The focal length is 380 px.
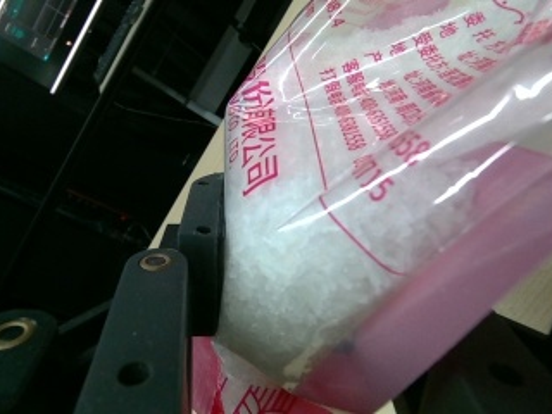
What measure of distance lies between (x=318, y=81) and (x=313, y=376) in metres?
0.065

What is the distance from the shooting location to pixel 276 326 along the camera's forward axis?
2.64 inches

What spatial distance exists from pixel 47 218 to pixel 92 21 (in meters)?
0.739

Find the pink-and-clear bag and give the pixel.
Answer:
(397, 173)

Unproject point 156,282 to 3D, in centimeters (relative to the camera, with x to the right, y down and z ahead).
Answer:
(-2.3, 1.4, 7.0)

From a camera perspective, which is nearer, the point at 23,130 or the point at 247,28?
the point at 247,28

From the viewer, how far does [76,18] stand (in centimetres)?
129.9

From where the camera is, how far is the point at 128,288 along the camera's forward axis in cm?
6.6

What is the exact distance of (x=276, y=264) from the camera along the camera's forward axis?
0.067 metres

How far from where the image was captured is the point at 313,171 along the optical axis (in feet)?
0.243

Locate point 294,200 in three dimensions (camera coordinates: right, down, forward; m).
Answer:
(0.003, -0.001, 0.072)

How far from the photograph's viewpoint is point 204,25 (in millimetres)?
1591

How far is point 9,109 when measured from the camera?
140.8cm

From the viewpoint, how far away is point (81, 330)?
0.067 metres

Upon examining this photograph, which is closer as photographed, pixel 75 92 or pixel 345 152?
pixel 345 152

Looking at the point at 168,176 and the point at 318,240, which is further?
the point at 168,176

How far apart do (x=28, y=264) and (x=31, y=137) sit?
0.543 m

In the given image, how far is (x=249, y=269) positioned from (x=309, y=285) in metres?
0.013
